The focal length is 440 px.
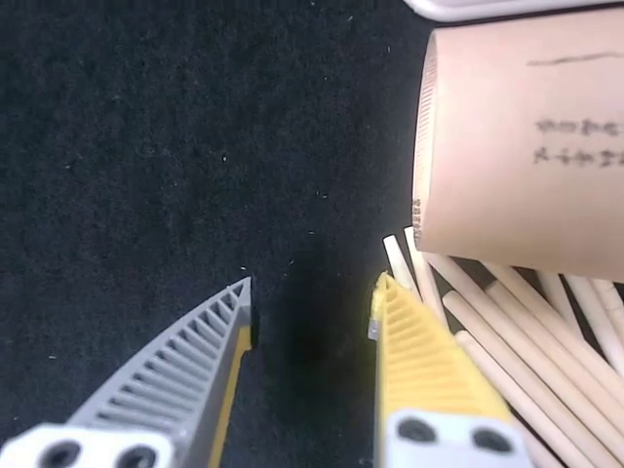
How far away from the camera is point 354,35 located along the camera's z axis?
0.16m

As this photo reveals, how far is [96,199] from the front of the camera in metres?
0.16

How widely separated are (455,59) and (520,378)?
90mm

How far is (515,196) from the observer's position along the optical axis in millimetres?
90

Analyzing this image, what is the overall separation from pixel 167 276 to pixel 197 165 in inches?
1.60

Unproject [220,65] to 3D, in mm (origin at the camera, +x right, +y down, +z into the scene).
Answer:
(-30, -60, 165)

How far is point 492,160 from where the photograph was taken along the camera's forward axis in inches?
3.53

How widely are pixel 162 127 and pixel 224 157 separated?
2.7cm

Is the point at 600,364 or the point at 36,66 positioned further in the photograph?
the point at 36,66

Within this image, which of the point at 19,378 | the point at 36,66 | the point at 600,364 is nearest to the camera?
the point at 600,364

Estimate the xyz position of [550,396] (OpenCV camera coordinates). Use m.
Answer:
(0.071, 0.048, 0.126)

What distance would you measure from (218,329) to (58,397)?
0.08 metres

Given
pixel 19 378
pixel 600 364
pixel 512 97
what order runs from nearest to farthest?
pixel 512 97 → pixel 600 364 → pixel 19 378

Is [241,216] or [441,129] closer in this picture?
[441,129]

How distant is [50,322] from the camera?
0.507ft

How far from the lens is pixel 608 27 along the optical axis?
0.09 m

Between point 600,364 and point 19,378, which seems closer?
point 600,364

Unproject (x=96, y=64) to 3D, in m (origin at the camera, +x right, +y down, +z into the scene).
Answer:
(-0.079, -0.063, 0.171)

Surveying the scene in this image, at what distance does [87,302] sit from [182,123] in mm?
72

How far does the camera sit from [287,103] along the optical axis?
0.16m

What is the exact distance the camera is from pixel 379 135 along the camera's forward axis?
0.15 meters

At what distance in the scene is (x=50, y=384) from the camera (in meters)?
0.15

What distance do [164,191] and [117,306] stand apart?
43 mm
